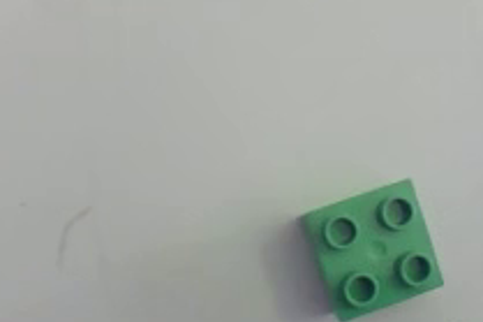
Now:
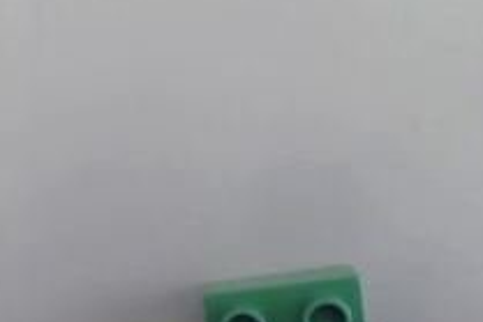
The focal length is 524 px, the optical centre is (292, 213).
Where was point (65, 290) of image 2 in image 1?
[147, 207]
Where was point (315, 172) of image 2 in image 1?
[341, 101]
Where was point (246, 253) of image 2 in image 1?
[294, 163]
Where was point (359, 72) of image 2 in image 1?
[366, 30]
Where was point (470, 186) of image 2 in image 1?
[453, 106]
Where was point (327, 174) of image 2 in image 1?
[350, 102]
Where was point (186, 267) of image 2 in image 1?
[248, 178]
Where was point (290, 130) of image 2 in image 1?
[320, 72]
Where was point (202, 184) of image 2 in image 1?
[257, 114]
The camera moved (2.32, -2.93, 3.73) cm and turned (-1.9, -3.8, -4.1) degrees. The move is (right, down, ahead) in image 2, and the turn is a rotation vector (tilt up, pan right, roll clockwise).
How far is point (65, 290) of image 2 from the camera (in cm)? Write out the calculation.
In image 1: (147, 207)
Lens distortion: too large to triangulate
Depth ≈ 12.2 cm
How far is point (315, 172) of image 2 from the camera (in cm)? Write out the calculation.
In image 1: (341, 101)
Lens distortion: small
Corrected for the turn = (341, 101) rotated by (1.9, 3.8, 4.1) degrees = (385, 87)
Parallax in y = 87 − 172 = -85 px
Pixels from centre = 87 − 213 = -126 px
Depth = (focal length × move down − pixels from centre × move ahead) / parallax = (524 × (-2.93) − (-126) × 3.73) / (-85) = (-1535.32 − (-469.98)) / (-85) = -1065.34 / (-85) = 12.5 cm
